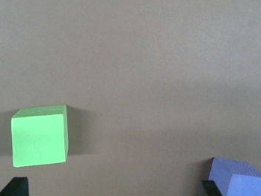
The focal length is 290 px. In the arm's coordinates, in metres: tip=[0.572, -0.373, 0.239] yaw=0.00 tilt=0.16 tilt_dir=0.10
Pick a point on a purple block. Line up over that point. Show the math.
Purple block: at (243, 189)
Going straight down, the gripper lands at: (98, 117)
Error right in the image ≈ 0.186 m
Error up in the image ≈ -0.096 m
Image right, in the arm's axes = (cos(yaw), sin(yaw)) = (cos(0.00), sin(0.00)) = (1.000, 0.000)
Image up, in the arm's axes = (-sin(yaw), cos(yaw)) = (0.000, 1.000)
Move = error right * image right + error up * image up = 0.186 * (1.000, 0.000) + (-0.096) * (0.000, 1.000) = (0.186, -0.096) m
New position = tip + move = (0.572, -0.373) + (0.186, -0.096) = (0.758, -0.469) m
Distance to move = sqrt(0.186^2 + (-0.096)^2) = 0.209 m
Lined up before moving (within 0.02 m)? 0.209 >= 0.02, so no
